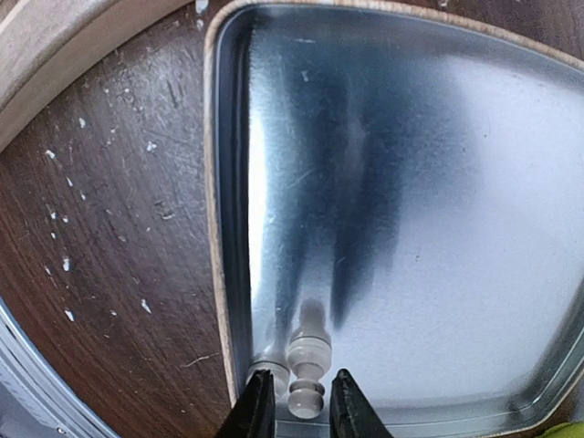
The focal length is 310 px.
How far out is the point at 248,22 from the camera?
2.65 inches

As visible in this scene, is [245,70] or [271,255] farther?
[271,255]

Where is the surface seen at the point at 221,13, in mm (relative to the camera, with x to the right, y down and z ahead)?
(-18, -50, 63)

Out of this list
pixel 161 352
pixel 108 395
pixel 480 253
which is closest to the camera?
pixel 480 253

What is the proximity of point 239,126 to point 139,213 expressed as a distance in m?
0.045

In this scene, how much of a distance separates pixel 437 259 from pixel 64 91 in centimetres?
13.5

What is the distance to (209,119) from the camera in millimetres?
72

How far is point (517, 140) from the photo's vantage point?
0.074 metres

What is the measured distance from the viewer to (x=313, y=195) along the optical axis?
8.6cm

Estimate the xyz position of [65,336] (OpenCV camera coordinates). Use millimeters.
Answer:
(-124, 64, 125)

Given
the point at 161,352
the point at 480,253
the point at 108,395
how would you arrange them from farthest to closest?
1. the point at 108,395
2. the point at 161,352
3. the point at 480,253

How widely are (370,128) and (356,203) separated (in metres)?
0.021

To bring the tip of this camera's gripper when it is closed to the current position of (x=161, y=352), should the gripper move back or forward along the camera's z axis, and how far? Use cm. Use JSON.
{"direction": "forward", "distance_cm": 2.7}

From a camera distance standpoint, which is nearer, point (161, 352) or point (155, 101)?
point (155, 101)

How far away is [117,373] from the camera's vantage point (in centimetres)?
13.1

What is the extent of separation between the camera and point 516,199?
3.18 inches

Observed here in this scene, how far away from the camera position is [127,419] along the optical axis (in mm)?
153

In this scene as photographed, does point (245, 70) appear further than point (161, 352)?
No

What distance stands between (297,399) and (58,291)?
0.384 feet

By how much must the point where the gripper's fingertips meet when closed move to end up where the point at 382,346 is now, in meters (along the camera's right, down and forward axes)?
(0.031, -0.006, 0.015)

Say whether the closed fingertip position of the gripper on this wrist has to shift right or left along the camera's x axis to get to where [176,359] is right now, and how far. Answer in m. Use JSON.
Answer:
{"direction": "left", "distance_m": 0.054}

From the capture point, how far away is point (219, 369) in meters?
0.119

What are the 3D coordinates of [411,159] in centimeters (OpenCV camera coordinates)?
(3.1, -1.6, 7.9)

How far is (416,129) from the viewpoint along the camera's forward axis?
0.076 metres

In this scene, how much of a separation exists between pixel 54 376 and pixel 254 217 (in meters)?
0.196

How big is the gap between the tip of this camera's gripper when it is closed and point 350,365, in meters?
0.028

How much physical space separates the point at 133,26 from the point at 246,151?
0.159ft
